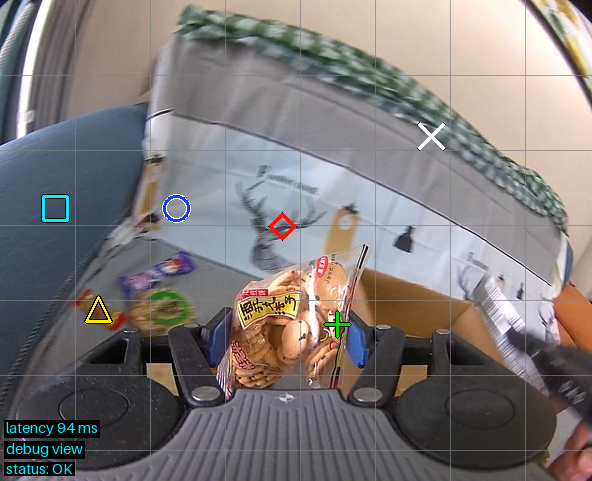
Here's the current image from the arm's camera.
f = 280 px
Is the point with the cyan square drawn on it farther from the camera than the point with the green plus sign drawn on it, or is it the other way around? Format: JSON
{"answer": "point with the cyan square drawn on it"}
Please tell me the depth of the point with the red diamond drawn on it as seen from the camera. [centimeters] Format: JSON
{"answer_cm": 56.0}
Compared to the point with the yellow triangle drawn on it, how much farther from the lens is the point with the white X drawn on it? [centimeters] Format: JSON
{"answer_cm": 29.7}
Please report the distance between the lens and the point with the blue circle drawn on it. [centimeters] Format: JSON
{"answer_cm": 50.7}
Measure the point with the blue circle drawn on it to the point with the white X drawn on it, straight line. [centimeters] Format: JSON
{"answer_cm": 59.9}
